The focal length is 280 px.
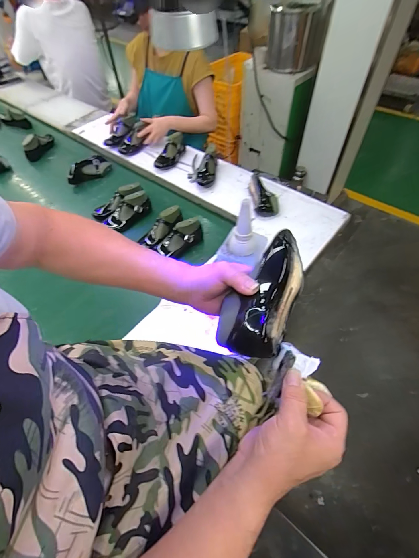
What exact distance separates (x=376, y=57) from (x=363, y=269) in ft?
3.691

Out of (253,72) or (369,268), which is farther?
(369,268)

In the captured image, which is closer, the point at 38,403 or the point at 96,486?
the point at 38,403

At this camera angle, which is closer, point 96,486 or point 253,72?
point 96,486

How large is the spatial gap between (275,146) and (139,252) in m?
1.694

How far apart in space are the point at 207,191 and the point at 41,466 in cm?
100.0

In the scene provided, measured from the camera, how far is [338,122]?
163.7 centimetres

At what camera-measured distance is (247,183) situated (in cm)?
107.5

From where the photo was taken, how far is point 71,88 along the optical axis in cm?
180.4

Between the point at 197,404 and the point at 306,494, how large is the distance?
0.973 m

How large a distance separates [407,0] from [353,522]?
2146 millimetres

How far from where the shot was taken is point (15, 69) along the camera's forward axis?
1.986 m

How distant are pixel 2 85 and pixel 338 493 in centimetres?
299.0

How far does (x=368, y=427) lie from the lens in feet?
4.081

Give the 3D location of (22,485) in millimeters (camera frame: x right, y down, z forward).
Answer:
(-127, 140, 192)

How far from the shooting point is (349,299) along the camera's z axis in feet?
5.417

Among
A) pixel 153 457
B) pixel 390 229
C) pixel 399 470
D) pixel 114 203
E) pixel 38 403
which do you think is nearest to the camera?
pixel 38 403

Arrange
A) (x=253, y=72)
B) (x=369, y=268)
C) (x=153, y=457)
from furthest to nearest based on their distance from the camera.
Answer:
(x=369, y=268) > (x=253, y=72) > (x=153, y=457)

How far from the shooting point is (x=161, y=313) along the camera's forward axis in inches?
29.71

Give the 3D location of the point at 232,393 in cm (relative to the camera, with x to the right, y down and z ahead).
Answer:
(4.3, 21.8, 53.9)

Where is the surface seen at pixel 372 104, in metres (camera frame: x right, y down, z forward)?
(0.963, -1.034, 1.671)

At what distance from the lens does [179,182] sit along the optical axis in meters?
1.140

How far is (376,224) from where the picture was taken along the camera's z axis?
2102 mm
